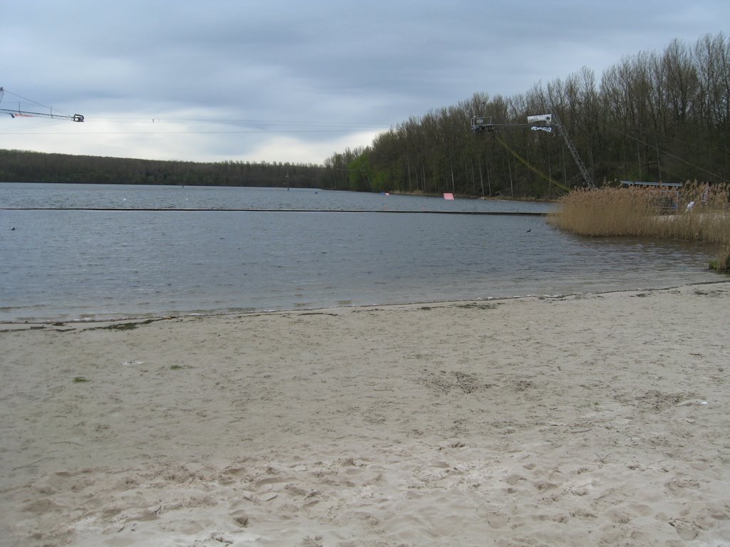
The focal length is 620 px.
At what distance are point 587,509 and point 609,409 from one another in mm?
1838

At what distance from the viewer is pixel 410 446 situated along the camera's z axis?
4.46 metres

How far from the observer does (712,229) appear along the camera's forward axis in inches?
896

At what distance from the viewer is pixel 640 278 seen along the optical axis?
51.5 ft

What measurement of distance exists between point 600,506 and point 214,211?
167 ft

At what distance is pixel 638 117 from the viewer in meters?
64.7

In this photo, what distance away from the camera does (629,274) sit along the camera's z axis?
54.0 feet

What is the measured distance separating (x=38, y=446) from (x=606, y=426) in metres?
4.23

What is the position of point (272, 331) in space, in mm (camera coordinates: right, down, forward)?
(-1257, 791, 8430)

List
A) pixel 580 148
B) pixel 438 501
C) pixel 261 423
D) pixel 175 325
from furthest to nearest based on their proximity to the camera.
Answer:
pixel 580 148
pixel 175 325
pixel 261 423
pixel 438 501

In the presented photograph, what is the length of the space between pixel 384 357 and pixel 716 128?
2219 inches

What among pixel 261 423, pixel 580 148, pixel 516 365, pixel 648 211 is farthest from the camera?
pixel 580 148

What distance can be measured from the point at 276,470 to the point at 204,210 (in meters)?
51.6

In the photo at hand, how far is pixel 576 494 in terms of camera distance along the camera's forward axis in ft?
12.0

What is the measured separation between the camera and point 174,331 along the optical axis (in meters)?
8.41

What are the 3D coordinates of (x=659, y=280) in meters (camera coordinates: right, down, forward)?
(7.17, 0.18, 15.10)

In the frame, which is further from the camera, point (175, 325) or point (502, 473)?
point (175, 325)

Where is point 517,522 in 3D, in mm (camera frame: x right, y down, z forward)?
(822, 1346, 3344)

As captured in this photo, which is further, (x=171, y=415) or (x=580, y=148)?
(x=580, y=148)

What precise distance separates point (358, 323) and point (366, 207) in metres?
55.7

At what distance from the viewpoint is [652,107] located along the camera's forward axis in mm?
61656

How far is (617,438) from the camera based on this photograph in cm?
450
